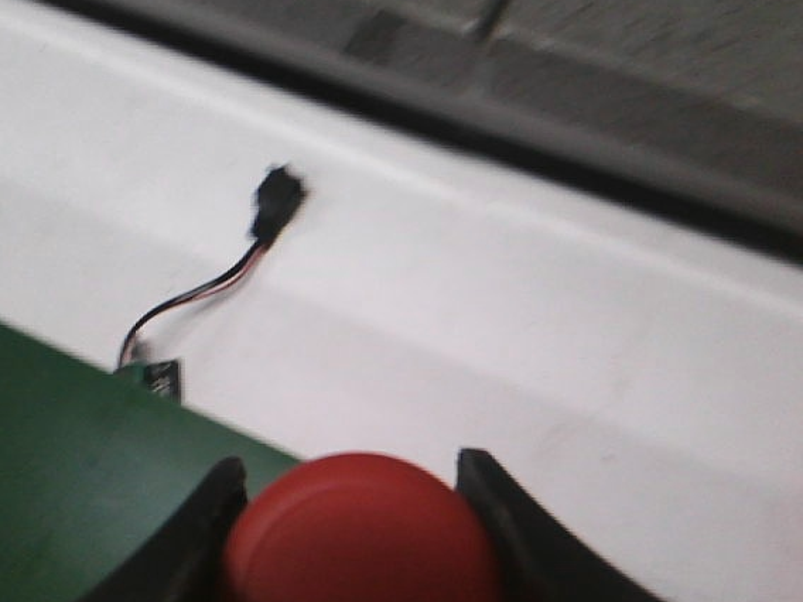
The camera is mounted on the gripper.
To pick up the small black connector at column 280, row 194, how wide is it across?
2.2 cm
What would a ruler say the small black connector at column 280, row 194 is, lengthwise?
A) 0.5 cm
B) 1.0 cm
C) 3.7 cm
D) 1.9 cm
C
